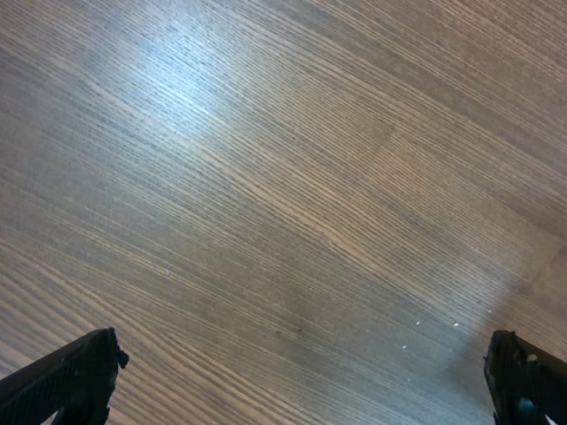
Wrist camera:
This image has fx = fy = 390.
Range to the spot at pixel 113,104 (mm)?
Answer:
around 277 mm
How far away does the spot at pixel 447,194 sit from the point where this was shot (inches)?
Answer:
around 11.2 in
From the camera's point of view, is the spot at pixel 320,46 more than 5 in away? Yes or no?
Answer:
yes
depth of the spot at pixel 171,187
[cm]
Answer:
around 28.3 cm
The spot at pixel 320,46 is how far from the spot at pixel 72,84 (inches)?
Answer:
around 7.0 in
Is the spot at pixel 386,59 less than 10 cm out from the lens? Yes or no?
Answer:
no
